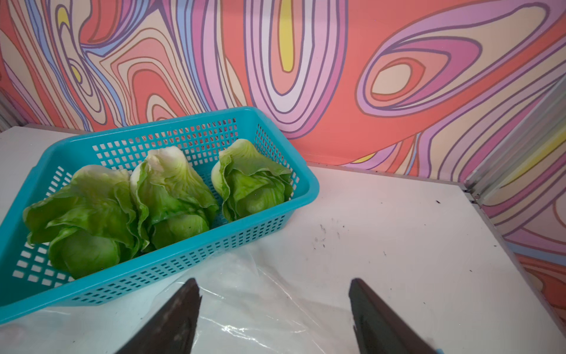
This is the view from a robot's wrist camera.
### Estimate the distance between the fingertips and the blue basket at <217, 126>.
Measured from the fingertips, the blue basket at <217, 126> is 36.8 centimetres away.

